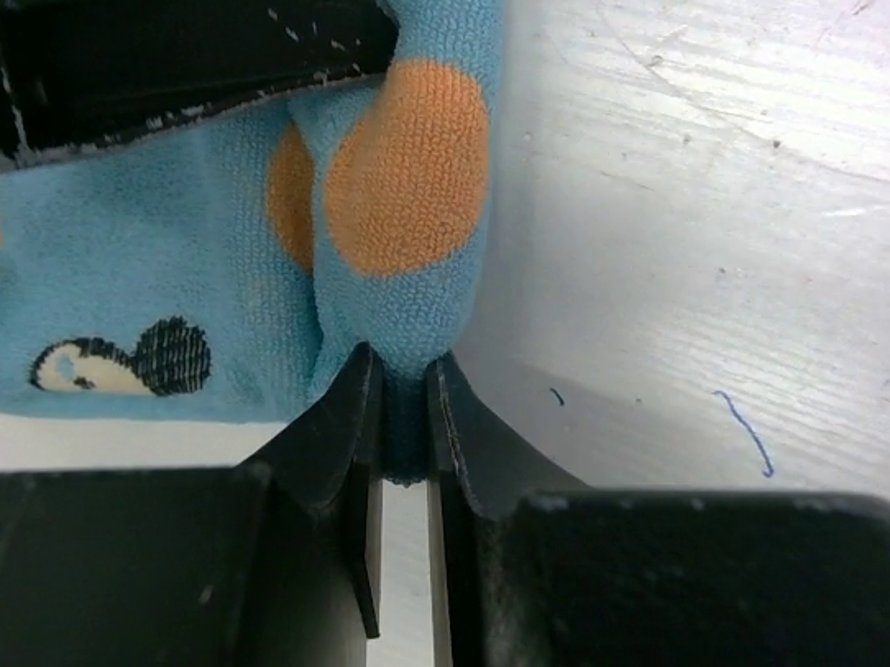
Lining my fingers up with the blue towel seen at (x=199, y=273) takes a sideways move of 5.3 centimeters left.
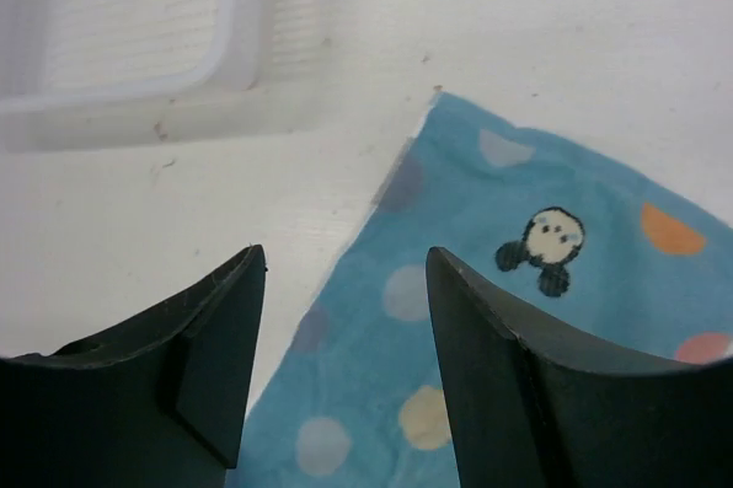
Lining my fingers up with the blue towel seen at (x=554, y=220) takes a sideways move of 14.2 centimeters right.
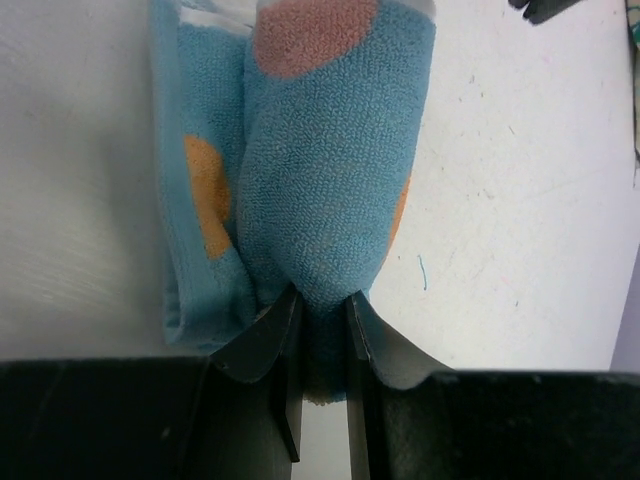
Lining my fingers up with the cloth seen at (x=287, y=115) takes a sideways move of 1.1 centimeters left.
